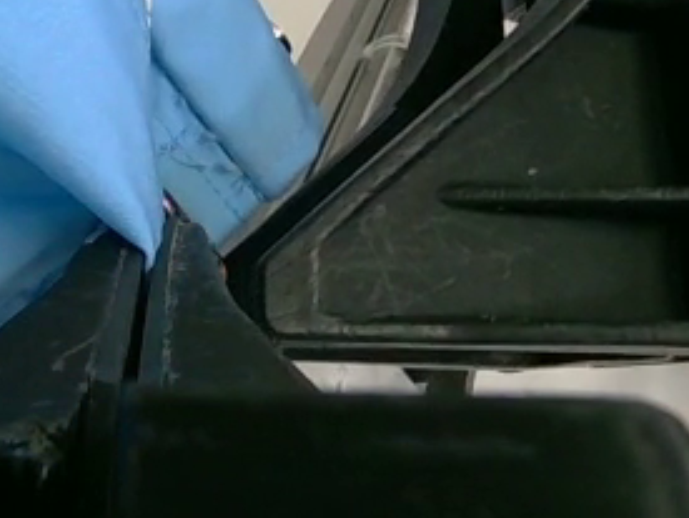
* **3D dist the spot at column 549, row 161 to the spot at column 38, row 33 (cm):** 8.9
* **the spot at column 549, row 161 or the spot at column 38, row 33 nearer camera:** spot at column 38, row 33
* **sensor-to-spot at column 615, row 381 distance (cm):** 64.9
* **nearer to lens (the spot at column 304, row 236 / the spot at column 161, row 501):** spot at column 161, row 501
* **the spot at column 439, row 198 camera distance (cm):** 16.2
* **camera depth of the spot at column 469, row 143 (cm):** 16.6
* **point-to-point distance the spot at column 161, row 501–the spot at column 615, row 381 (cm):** 64.2
